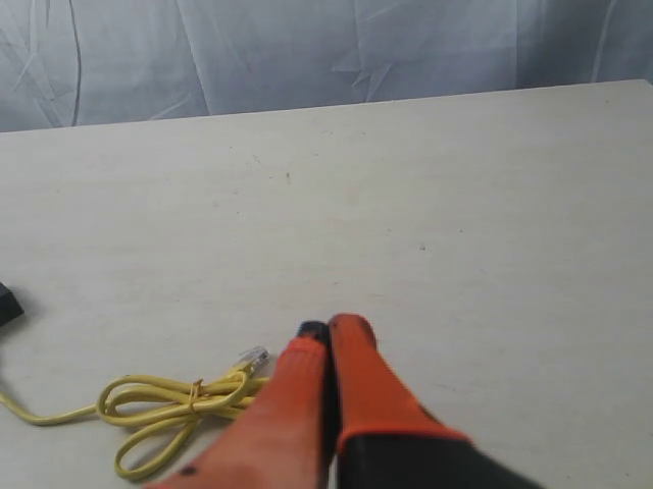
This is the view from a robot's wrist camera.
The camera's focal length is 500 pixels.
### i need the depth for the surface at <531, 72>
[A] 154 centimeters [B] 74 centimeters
B

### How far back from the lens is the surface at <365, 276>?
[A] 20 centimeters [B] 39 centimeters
B

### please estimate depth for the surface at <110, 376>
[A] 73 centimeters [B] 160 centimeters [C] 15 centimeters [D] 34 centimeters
D

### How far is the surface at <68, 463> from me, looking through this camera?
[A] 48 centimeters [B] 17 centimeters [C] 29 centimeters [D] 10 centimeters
C

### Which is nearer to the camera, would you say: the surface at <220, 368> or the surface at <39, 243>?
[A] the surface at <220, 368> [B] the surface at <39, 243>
A

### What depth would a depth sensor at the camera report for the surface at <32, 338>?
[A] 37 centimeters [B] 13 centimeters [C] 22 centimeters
A

